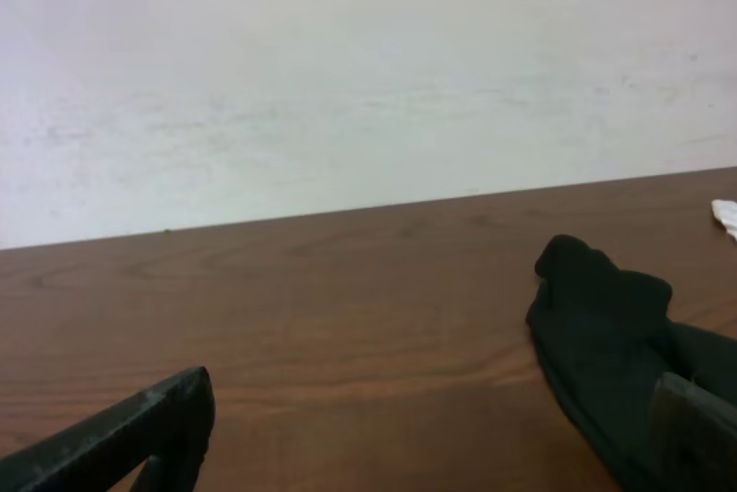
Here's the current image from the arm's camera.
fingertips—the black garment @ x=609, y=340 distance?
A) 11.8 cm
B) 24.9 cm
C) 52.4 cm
B)
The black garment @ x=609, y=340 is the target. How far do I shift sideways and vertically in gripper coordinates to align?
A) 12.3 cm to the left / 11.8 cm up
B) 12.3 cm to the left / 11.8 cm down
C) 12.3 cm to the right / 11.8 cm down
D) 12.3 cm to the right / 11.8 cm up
C)
